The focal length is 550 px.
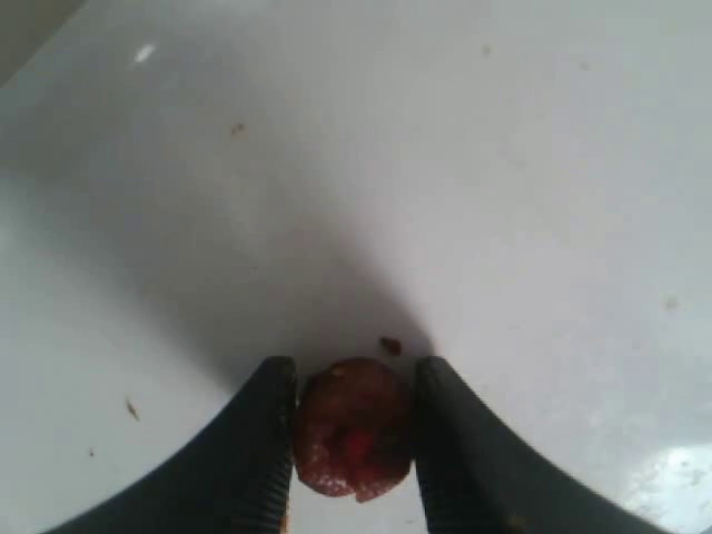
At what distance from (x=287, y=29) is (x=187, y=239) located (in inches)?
1.94

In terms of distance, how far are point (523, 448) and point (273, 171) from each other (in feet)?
0.236

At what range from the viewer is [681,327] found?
0.120 m

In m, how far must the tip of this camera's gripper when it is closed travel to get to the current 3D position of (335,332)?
0.013

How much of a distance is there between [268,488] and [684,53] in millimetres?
113

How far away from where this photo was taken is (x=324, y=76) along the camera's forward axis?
114mm

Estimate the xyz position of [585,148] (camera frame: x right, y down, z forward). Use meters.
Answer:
(0.048, -0.020, 0.114)

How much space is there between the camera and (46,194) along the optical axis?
120 millimetres

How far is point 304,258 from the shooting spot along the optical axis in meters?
0.121

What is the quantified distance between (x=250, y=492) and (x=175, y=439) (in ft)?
0.210

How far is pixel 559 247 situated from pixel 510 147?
2.4 centimetres

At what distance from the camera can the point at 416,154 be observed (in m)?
0.116

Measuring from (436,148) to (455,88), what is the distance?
13mm

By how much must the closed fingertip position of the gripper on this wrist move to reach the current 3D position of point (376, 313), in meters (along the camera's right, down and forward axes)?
(0.006, -0.017, 0.002)

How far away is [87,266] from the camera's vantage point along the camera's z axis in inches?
4.85

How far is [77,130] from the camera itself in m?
0.116

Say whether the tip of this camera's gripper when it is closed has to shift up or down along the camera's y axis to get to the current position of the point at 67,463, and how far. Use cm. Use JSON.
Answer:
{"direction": "down", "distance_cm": 2.0}

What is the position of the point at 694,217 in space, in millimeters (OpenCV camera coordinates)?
(71, -6, 115)

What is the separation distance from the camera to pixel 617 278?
0.388 feet

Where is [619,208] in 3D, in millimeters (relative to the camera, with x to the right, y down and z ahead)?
(55, -8, 116)

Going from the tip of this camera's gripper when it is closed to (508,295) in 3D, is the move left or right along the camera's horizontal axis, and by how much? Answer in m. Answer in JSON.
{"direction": "right", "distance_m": 0.034}

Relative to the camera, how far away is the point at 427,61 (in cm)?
11.2
